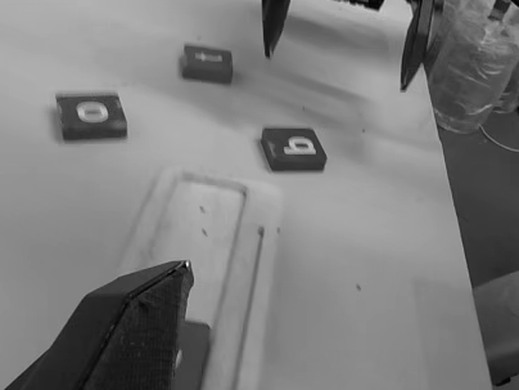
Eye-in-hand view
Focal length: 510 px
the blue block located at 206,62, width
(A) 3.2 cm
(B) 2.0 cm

(A)

